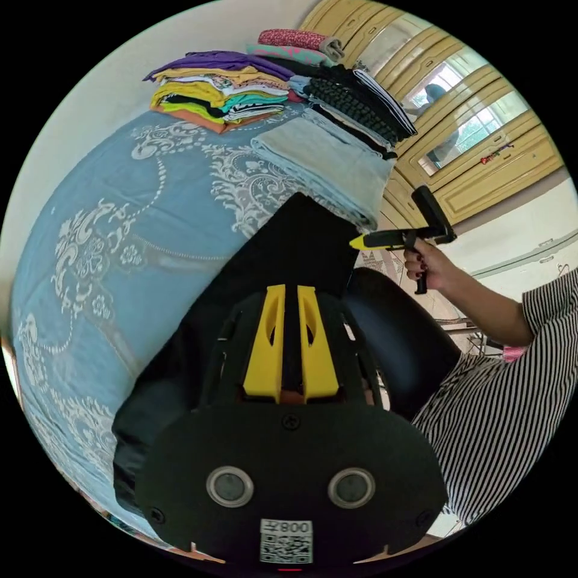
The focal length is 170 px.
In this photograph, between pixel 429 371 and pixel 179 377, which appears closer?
pixel 179 377

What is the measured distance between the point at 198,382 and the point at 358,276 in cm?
39.4

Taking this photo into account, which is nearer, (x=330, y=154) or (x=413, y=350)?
(x=413, y=350)

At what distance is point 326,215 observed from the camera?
15.54 inches

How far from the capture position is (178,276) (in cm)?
27.0

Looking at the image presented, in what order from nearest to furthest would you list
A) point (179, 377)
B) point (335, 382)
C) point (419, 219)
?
point (335, 382) → point (179, 377) → point (419, 219)

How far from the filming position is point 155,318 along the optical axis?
0.243 metres

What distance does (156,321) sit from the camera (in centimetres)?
24.3

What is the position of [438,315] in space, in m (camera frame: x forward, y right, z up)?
(1.604, 1.796, -0.250)

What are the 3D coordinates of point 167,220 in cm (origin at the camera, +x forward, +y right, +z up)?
(27.7, -25.7, 15.4)

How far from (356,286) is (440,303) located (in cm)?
216.4

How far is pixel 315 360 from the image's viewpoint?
0.073m

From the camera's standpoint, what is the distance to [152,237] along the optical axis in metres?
0.261

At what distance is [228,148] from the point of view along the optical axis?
0.354 m

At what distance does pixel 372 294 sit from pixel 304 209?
25.5cm

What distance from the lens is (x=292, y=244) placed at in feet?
1.150

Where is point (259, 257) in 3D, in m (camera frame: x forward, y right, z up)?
(0.323, -0.063, 0.073)

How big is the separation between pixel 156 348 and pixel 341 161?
0.682 meters

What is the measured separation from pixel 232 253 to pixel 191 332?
162 millimetres

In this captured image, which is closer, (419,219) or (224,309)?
(224,309)

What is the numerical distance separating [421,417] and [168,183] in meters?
0.777

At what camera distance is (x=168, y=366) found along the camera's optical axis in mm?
223

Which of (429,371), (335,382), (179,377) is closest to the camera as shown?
(335,382)
